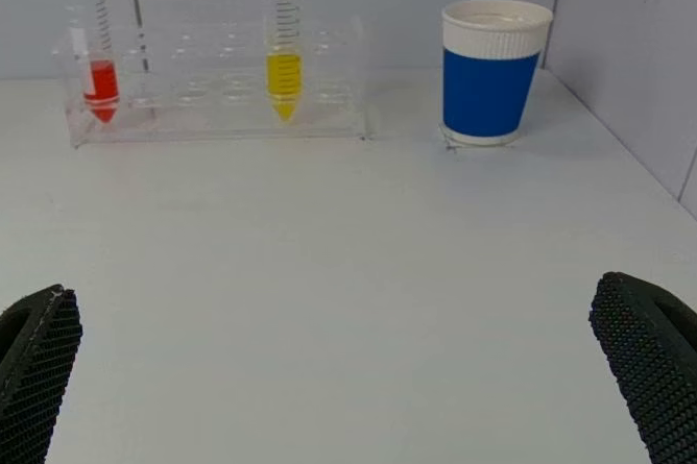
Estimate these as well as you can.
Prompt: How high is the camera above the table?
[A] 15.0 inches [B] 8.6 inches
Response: [B] 8.6 inches

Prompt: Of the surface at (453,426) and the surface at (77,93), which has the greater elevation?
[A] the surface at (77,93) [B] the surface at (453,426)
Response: [A] the surface at (77,93)

